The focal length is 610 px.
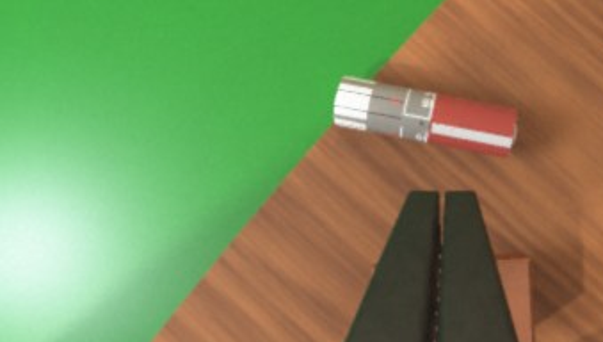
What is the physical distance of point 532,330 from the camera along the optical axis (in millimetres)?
190

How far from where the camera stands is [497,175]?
21.9cm

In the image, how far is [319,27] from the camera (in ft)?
0.791

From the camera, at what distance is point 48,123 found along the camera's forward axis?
0.270 meters

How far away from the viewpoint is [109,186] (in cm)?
26.0

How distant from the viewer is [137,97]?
25.9cm

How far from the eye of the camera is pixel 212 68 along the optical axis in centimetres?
25.1
